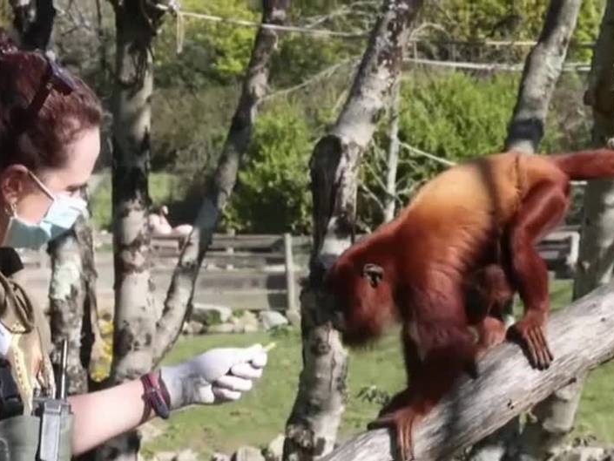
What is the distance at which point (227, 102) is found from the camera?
2296 centimetres

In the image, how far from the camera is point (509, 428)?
4208 millimetres

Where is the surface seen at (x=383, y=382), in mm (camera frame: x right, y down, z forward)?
(624, 1235, 11037)

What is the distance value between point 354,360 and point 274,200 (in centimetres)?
858

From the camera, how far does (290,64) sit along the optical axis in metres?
21.5

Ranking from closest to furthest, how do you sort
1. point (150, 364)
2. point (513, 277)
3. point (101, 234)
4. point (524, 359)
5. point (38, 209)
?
point (38, 209)
point (524, 359)
point (513, 277)
point (150, 364)
point (101, 234)

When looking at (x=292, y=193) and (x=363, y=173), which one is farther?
(x=292, y=193)

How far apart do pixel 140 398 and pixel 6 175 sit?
46cm

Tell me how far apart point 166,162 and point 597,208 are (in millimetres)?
20928

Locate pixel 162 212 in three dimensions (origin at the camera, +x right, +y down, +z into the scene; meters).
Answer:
(-0.41, -0.05, 3.88)

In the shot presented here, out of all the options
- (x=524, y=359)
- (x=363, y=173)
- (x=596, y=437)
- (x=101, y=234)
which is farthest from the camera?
(x=101, y=234)

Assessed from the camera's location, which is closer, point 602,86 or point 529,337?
point 529,337

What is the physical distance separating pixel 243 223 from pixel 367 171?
6803 mm

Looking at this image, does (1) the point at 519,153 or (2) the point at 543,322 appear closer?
(2) the point at 543,322

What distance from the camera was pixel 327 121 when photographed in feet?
47.7

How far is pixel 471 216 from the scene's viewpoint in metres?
3.62

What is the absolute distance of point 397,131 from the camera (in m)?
14.3

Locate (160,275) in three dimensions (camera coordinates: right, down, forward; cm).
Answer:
(-170, 53, 1573)

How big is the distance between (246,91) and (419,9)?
4.57 ft

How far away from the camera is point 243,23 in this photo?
19.0 ft

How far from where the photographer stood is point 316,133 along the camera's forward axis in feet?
57.3

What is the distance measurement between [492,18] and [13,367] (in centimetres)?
1180

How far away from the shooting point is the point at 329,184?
3.60 metres
